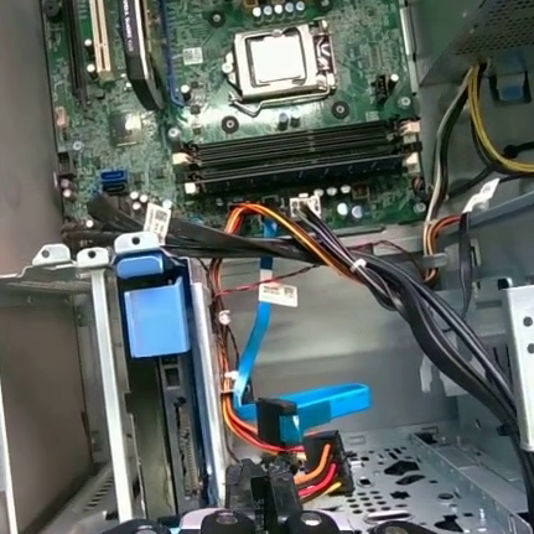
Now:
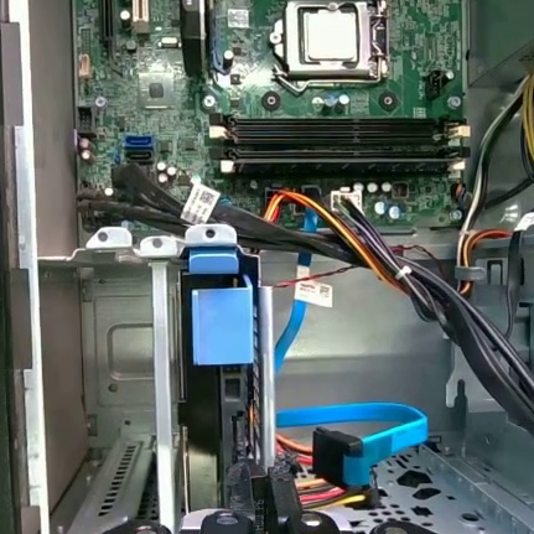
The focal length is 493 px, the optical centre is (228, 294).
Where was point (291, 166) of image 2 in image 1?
[250, 180]
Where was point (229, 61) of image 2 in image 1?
[187, 94]
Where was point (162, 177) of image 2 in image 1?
[136, 205]
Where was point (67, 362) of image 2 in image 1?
[62, 380]
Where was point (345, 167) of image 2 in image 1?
[301, 175]
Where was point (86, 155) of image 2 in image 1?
[67, 193]
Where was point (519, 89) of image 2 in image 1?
[465, 81]
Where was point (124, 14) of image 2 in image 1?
[90, 67]
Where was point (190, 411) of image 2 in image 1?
[135, 401]
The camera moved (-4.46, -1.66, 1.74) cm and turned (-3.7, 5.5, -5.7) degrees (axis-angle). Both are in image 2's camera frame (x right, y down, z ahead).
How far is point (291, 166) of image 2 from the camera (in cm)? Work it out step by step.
Match in image 1: (250, 180)
Lens distortion: small
Without the rotation = (250, 180) rotated by (3.7, -5.5, 5.7) degrees = (216, 146)
Parallax in x = 216 - 291 = -75 px
Pixels from centre = 216 - 228 = -12 px
Depth = (focal length * move right - pixels from centre * move ahead) / parallax = (493 * (-4.46) - (-12) * 1.74) / (-75) = (-2198.78 - (-20.88)) / (-75) = -2177.9 / (-75) = 29.0 cm
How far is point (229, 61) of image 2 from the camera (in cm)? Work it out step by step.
Match in image 1: (187, 94)
Lens distortion: small
Without the rotation = (187, 94) rotated by (3.7, -5.5, 5.7) degrees = (160, 48)
Parallax in x = 160 - 229 = -69 px
Pixels from centre = 160 - 228 = -68 px
Depth = (focal length * move right - pixels from centre * move ahead) / parallax = (493 * (-4.46) - (-68) * 1.74) / (-69) = (-2198.78 - (-118.32)) / (-69) = -2080.46 / (-69) = 30.2 cm
